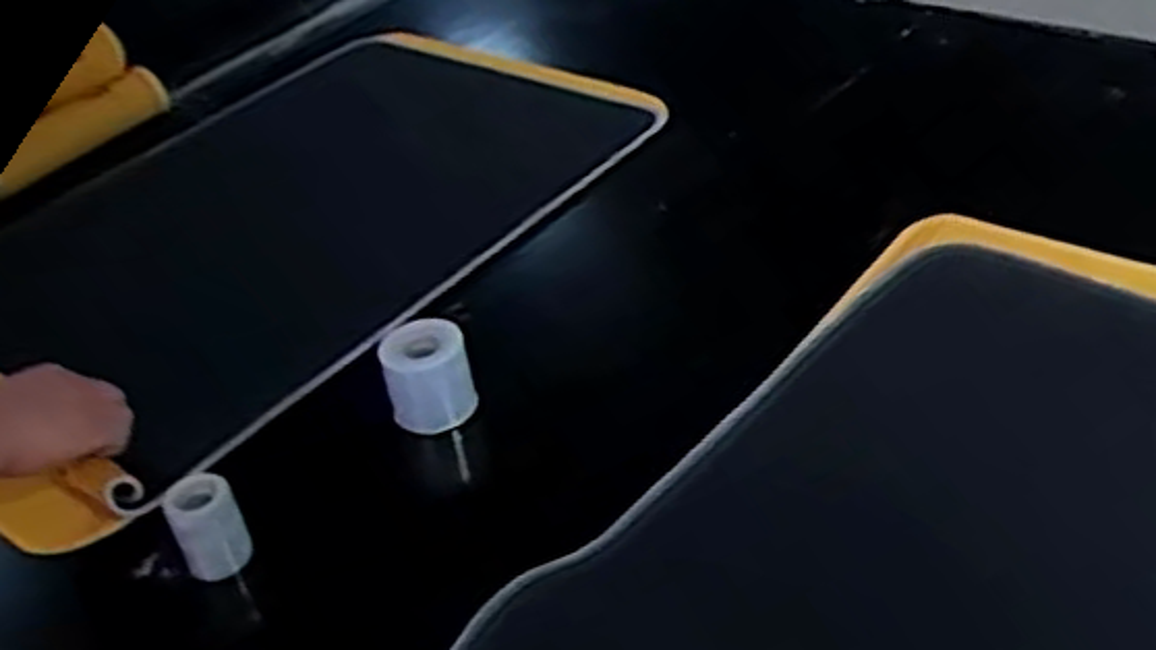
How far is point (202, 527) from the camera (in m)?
0.83
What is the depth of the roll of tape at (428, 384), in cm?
95.5
